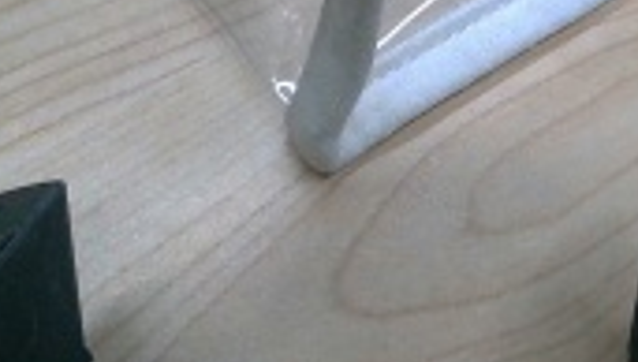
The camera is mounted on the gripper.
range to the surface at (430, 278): 107 millimetres
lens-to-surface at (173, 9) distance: 129 millimetres
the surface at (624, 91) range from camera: 124 millimetres
